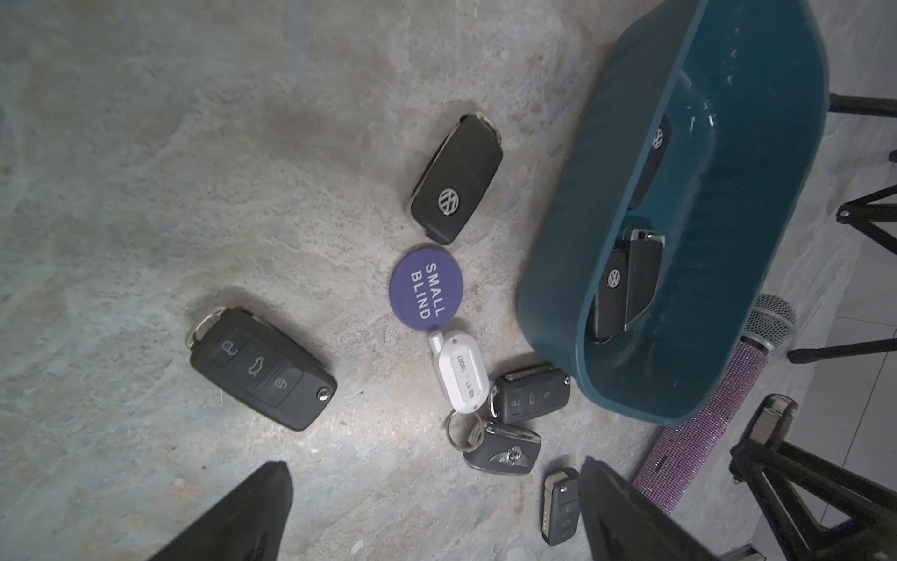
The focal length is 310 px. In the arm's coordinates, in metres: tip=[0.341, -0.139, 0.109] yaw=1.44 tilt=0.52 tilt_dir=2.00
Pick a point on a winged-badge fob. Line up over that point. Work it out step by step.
Winged-badge fob: at (505, 449)
Going straight down, the gripper lands at: (364, 356)
Gap right in the picture ≈ 0.090 m
Gap up in the picture ≈ -0.074 m
Picture right, in the arm's axes = (cos(yaw), sin(yaw)) = (cos(1.44), sin(1.44)) = (0.130, 0.991)
Picture up, in the arm's axes = (-sin(yaw), cos(yaw)) = (-0.991, 0.130)
Move = gap right × picture right + gap up × picture up = 0.090 × (0.130, 0.991) + (-0.074) × (-0.991, 0.130) = (0.085, 0.080) m
Target = tip + move = (0.341, -0.139) + (0.085, 0.080) = (0.426, -0.059) m
Length of the move = √(0.085² + 0.080²) = 0.117 m
Lined up before the move (within 0.02 m)? 0.117 ≥ 0.02, so no
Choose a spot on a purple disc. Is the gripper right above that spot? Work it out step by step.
Purple disc: at (427, 290)
Going straight down, the gripper lands at: (364, 356)
Gap right in the picture ≈ 0.037 m
Gap up in the picture ≈ 0.033 m
Picture right, in the arm's axes = (cos(yaw), sin(yaw)) = (cos(1.44), sin(1.44)) = (0.130, 0.991)
Picture up, in the arm's axes = (-sin(yaw), cos(yaw)) = (-0.991, 0.130)
Move = gap right × picture right + gap up × picture up = 0.037 × (0.130, 0.991) + 0.033 × (-0.991, 0.130) = (-0.028, 0.041) m
Target = tip + move = (0.341, -0.139) + (-0.028, 0.041) = (0.313, -0.098) m
Length of the move = √((-0.028)² + 0.041²) = 0.050 m
Lined up (within 0.02 m)? 0.050 ≥ 0.02, so no
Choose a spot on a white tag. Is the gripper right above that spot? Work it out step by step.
White tag: at (461, 376)
Going straight down, the gripper lands at: (364, 356)
Gap right in the picture ≈ 0.057 m
Gap up in the picture ≈ -0.019 m
Picture right, in the arm's axes = (cos(yaw), sin(yaw)) = (cos(1.44), sin(1.44)) = (0.130, 0.991)
Picture up, in the arm's axes = (-sin(yaw), cos(yaw)) = (-0.991, 0.130)
Move = gap right × picture right + gap up × picture up = 0.057 × (0.130, 0.991) + (-0.019) × (-0.991, 0.130) = (0.026, 0.054) m
Target = tip + move = (0.341, -0.139) + (0.026, 0.054) = (0.367, -0.085) m
Length of the move = √(0.026² + 0.054²) = 0.060 m
Lined up (within 0.02 m)? 0.060 ≥ 0.02, so no
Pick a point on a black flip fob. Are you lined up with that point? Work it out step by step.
Black flip fob: at (261, 362)
Going straight down, the gripper lands at: (364, 356)
Gap right in the picture ≈ -0.050 m
Gap up in the picture ≈ 0.012 m
Picture right, in the arm's axes = (cos(yaw), sin(yaw)) = (cos(1.44), sin(1.44)) = (0.130, 0.991)
Picture up, in the arm's axes = (-sin(yaw), cos(yaw)) = (-0.991, 0.130)
Move = gap right × picture right + gap up × picture up = -0.050 × (0.130, 0.991) + 0.012 × (-0.991, 0.130) = (-0.018, -0.048) m
Target = tip + move = (0.341, -0.139) + (-0.018, -0.048) = (0.323, -0.187) m
Length of the move = √((-0.018)² + (-0.048)²) = 0.051 m
Lined up (within 0.02 m)? 0.051 ≥ 0.02, so no
